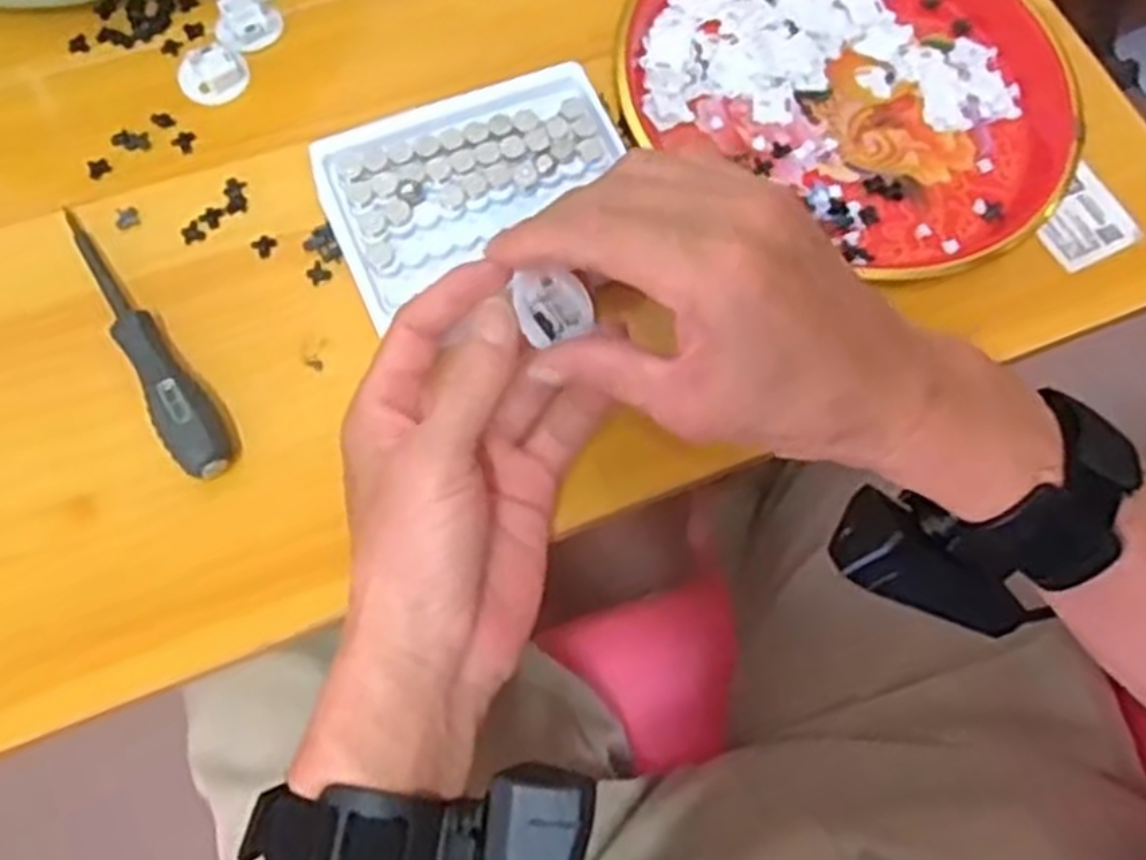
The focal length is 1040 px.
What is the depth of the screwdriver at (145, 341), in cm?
43.9
